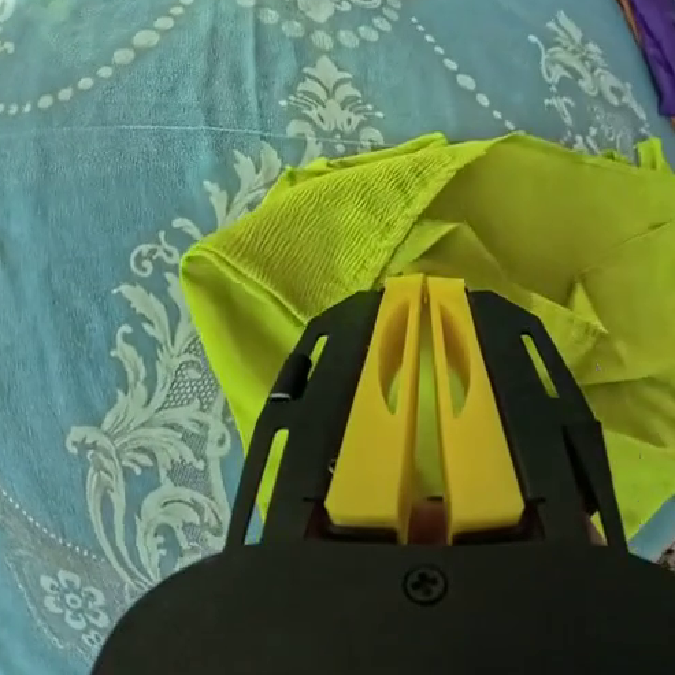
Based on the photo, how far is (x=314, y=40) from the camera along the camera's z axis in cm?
26.6

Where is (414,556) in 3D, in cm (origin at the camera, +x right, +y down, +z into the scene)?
(1.0, 3.4, 5.4)

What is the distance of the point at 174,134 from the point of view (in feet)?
0.755

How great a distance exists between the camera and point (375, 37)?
0.931 ft

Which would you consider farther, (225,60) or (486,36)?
(486,36)

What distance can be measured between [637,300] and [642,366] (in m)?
0.073

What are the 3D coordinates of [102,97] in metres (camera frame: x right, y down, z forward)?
(-0.176, -0.157, 0.215)

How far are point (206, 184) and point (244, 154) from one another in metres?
0.034

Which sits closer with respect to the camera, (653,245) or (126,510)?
(126,510)

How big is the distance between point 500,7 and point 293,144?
37.1 centimetres

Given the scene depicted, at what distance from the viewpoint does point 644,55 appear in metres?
0.447

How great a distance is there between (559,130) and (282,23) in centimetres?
31.5

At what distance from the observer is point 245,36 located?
248mm

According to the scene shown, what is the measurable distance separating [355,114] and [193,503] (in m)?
0.291

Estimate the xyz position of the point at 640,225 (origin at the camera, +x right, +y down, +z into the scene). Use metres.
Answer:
(0.351, -0.128, 0.344)

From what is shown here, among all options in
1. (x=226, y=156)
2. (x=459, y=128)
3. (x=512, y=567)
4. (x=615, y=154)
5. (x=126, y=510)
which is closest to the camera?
(x=512, y=567)

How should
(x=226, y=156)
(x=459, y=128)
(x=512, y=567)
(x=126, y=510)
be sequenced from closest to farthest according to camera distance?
(x=512, y=567) → (x=126, y=510) → (x=226, y=156) → (x=459, y=128)

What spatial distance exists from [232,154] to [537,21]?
47.0 cm

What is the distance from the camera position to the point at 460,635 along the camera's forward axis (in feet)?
0.142

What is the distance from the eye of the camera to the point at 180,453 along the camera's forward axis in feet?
0.704

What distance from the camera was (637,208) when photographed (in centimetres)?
34.2

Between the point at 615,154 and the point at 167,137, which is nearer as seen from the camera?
the point at 167,137

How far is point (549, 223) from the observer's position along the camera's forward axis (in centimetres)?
31.0
